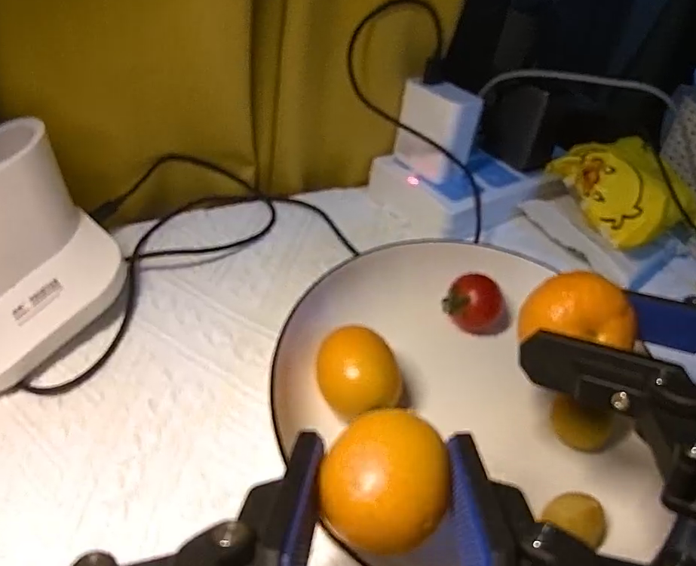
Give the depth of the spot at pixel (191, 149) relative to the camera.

26.0 centimetres

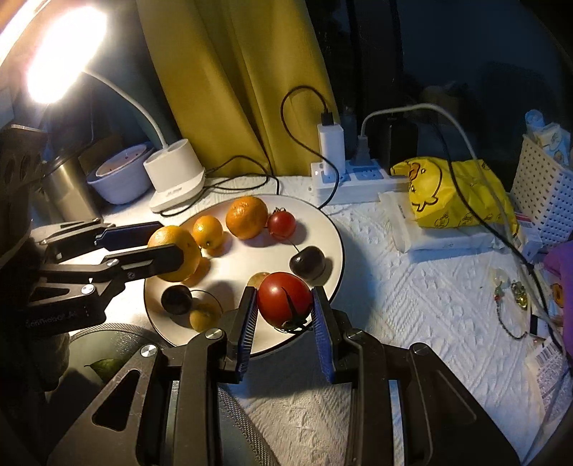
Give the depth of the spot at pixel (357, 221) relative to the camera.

23.0 centimetres

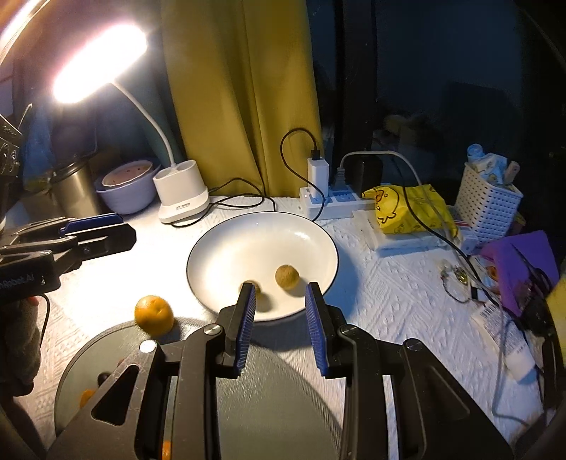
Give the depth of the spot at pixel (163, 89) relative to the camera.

29.9 centimetres

